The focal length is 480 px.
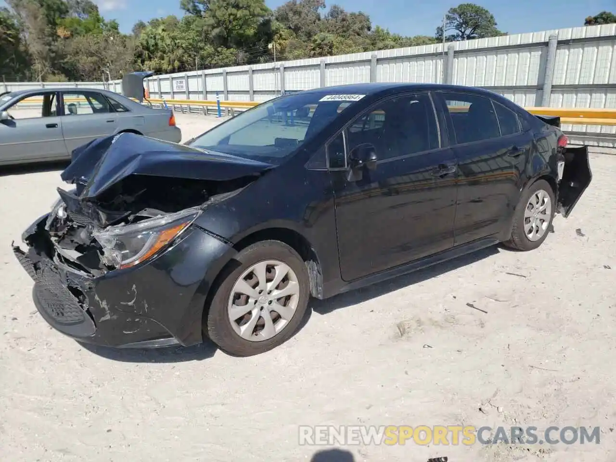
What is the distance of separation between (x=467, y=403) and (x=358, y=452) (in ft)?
2.38

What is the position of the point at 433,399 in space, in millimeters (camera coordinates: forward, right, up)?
(2660, 700, -941)

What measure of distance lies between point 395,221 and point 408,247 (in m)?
0.26

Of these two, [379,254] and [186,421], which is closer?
[186,421]

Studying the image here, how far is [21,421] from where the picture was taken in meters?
2.51

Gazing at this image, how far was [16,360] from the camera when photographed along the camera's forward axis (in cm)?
304

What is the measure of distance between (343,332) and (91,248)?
1.79m

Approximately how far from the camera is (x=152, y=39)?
49.4 meters

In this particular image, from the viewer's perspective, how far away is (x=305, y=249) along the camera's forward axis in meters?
3.17

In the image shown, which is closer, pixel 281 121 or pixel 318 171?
pixel 318 171

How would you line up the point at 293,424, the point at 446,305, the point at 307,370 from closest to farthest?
1. the point at 293,424
2. the point at 307,370
3. the point at 446,305

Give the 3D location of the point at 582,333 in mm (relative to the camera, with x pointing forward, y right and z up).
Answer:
(3295, 1894, -707)

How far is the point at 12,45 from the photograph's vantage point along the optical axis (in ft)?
175

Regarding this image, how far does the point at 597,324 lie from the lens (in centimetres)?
340

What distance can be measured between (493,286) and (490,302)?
0.32m

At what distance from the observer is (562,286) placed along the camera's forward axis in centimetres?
402

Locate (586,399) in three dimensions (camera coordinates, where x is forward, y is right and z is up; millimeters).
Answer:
(2641, 1542, -934)

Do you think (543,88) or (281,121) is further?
(543,88)

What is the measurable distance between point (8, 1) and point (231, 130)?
253 feet

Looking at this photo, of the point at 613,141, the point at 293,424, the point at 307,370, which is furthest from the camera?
the point at 613,141

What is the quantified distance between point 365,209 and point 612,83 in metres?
9.88

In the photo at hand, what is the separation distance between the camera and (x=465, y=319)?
3.51 meters

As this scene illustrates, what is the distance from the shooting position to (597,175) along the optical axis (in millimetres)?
7883
